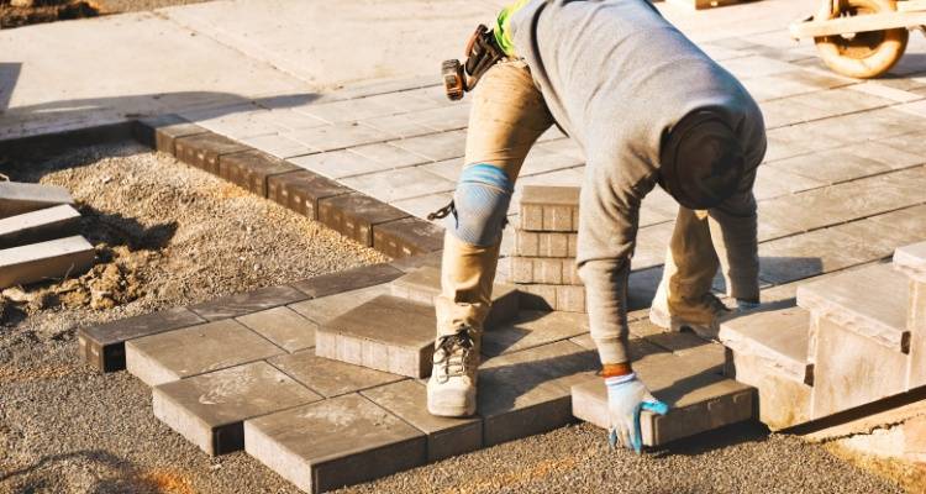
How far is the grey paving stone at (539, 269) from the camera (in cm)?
592.6
